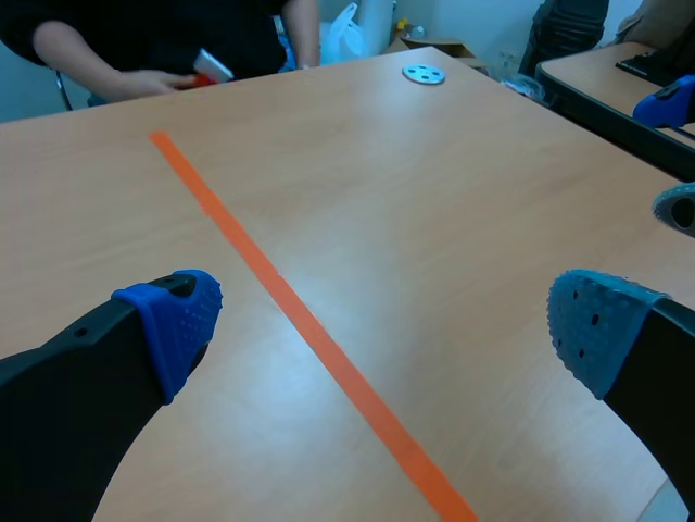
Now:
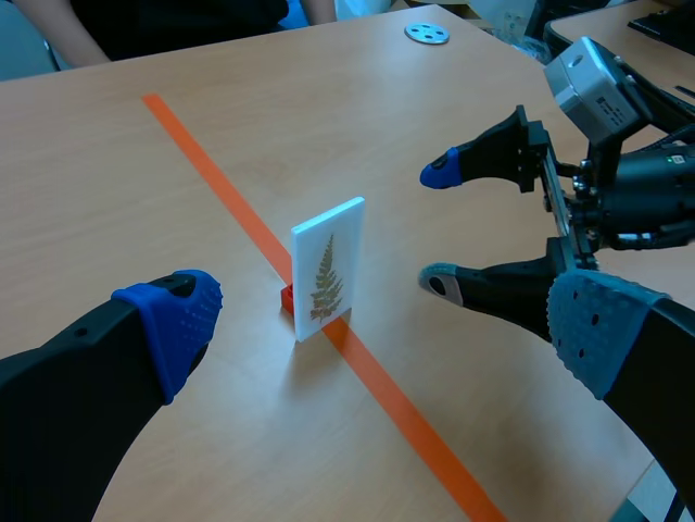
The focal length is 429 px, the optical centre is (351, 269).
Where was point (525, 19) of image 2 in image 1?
[518, 57]
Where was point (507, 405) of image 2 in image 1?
[507, 438]
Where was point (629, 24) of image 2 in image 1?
[616, 65]
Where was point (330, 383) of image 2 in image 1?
[330, 416]
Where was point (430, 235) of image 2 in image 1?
[428, 268]
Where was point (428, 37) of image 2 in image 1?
[424, 77]
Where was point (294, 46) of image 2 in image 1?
[296, 86]
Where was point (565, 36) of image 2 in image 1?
[555, 76]
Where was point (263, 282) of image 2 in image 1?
[264, 313]
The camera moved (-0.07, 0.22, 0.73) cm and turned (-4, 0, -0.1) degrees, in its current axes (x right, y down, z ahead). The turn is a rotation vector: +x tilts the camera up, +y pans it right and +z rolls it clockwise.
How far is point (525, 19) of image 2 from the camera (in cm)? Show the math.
In image 1: (518, 57)
Lens distortion: small
Without the rotation = (518, 57) rotated by (4, 0, 0.1) degrees = (525, 19)
Parallax in x = 525 - 525 = 0 px, too small to triangulate
Depth by eye ≈ 193.1 cm
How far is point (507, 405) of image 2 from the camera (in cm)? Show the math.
In image 1: (507, 438)
Lens distortion: small
Without the rotation = (507, 438) rotated by (4, 0, 0.1) degrees = (503, 405)
Parallax in x = 503 - 507 = -4 px, too small to triangulate
Depth by eye ≈ 31.2 cm
